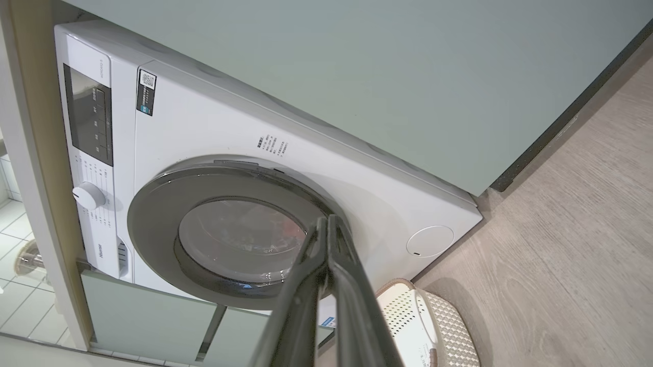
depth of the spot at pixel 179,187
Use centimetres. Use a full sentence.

The z-distance from the camera to the spot at pixel 179,187 is 43.7 centimetres.

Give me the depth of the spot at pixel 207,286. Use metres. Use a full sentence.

Along the camera's viewing axis, the spot at pixel 207,286 is 0.628 metres out.

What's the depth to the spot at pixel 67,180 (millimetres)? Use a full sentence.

The spot at pixel 67,180 sits 488 millimetres from the camera.

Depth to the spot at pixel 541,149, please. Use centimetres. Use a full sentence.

The spot at pixel 541,149 appears at a camera distance of 48.7 centimetres.

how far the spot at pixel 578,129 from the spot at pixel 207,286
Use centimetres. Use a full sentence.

Between the spot at pixel 578,129 and the spot at pixel 207,286, the distance is 88.6 centimetres.

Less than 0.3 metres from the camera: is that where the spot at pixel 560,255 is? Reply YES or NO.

NO.

